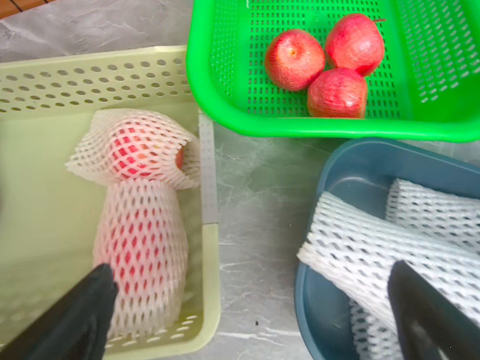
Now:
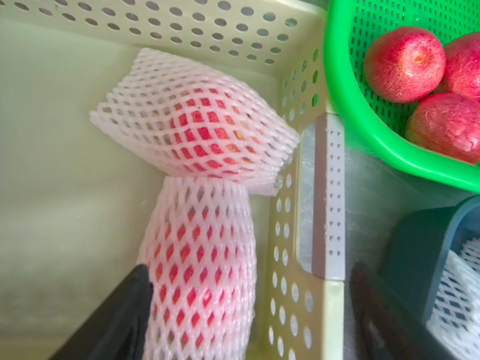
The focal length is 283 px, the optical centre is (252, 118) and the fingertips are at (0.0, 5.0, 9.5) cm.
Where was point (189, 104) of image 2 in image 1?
[113, 136]
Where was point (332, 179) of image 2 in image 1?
[204, 157]
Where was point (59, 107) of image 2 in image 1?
[48, 167]
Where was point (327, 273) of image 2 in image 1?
[202, 221]
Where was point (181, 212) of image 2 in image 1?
[112, 207]
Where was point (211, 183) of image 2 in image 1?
[129, 184]
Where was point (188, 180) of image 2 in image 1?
[115, 186]
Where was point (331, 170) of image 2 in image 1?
[203, 151]
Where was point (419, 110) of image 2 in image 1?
[308, 90]
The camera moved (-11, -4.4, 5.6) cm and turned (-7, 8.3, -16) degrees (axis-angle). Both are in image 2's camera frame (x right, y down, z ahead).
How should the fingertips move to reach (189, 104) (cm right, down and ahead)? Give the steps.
Match in image 1: (113, 136)
Lens distortion: small
Corrected for the turn = (113, 136) rotated by (7, -8.3, 16) degrees = (62, 53)
Parallax in x = 62 - 189 = -127 px
Pixels from centre = 62 - 252 = -190 px
Depth = (focal length * move right - pixels from centre * move ahead) / parallax = (283 * (-11) - (-190) * 5.6) / (-127) = (-3113 - (-1064)) / (-127) = -2049 / (-127) = 16.1 cm
Right of the camera = (x - centre x) * depth / focal length = (189 - 252) * 16.1 / 283 = -3.6 cm
Down from the camera = (y - centre y) * depth / focal length = (104 - 118) * 16.1 / 283 = -0.8 cm
From the fingertips = (right, down, depth) - fingertips = (-3.6, -0.8, 16.1) - (0.0, 5.0, 9.5) = (-3.6, -5.8, 6.6) cm
Is that point where the fingertips would close? no
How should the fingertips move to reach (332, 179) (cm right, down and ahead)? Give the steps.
Match in image 1: (204, 157)
Lens distortion: small
Corrected for the turn = (204, 157) rotated by (7, -8.3, 16) degrees = (157, 102)
Parallax in x = 157 - 332 = -175 px
Pixels from centre = 157 - 252 = -95 px
Depth = (focal length * move right - pixels from centre * move ahead) / parallax = (283 * (-11) - (-95) * 5.6) / (-175) = (-3113 - (-532)) / (-175) = -2581 / (-175) = 14.7 cm
Right of the camera ≈ 4.2 cm
Down from the camera ≈ 3.0 cm
From the fingertips = (right, down, depth) - fingertips = (4.2, 3.0, 14.7) - (0.0, 5.0, 9.5) = (4.2, -2.0, 5.2) cm
Is that point where the fingertips would close? no
